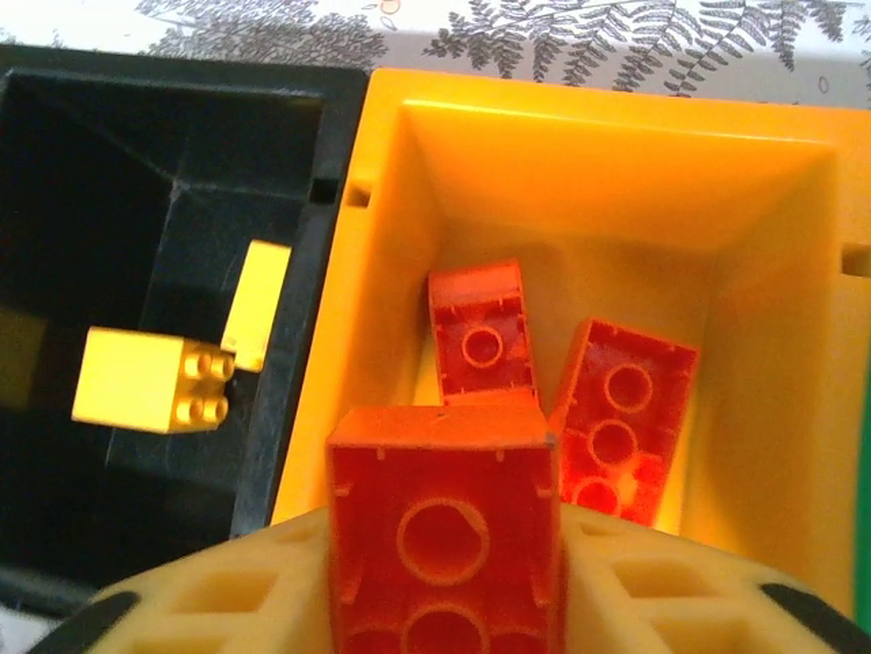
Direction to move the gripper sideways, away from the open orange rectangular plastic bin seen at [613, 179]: left.
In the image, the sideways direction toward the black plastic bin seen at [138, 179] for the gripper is left.
